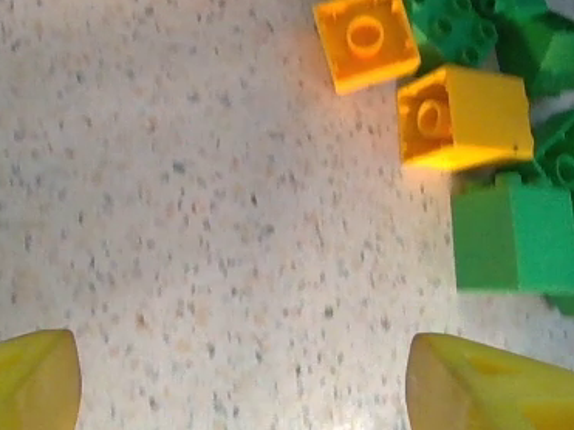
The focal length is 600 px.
If the green brick near x=514, y=226 were removed, would the number of items to the right of the gripper, from the camera's view, go down?
yes

Sweeping upward from the bottom border of the picture, would the yellow brick near x=461, y=115 be reached before the green brick near x=514, y=226?
no

Suppose I mirror this picture across its horizontal axis. Would the yellow brick near x=461, y=115 then appear on the left or right?
right

Reading the photo row by row from the top, which of the green brick near x=514, y=226 or the yellow brick near x=461, y=115 would you reach first?
the yellow brick

